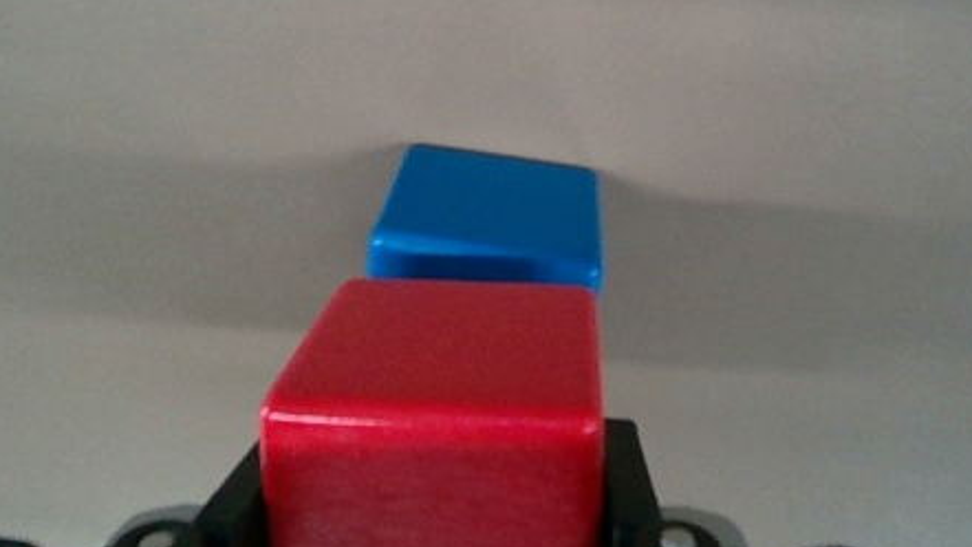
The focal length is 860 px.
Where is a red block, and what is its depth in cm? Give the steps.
Location: (435, 422)
Opposite edges: (265, 480), (600, 480)
Size in the image = 600 - 265 = 335 px
True size ≈ 5.1 cm
Depth = focal length · true size / size in the image = 860 · 5.1 / 335 = 13.1 cm
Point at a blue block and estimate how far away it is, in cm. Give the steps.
Location: (470, 217)
Opposite edges: (382, 210), (597, 223)
Size in the image = √((597 - 382)² + (223 - 210)²) = 215 px
True size ≈ 4.9 cm
Depth = focal length · true size / size in the image = 860 · 4.9 / 215 = 19.6 cm
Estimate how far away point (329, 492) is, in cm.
12.7
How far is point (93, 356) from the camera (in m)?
0.254
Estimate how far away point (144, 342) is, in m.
0.251
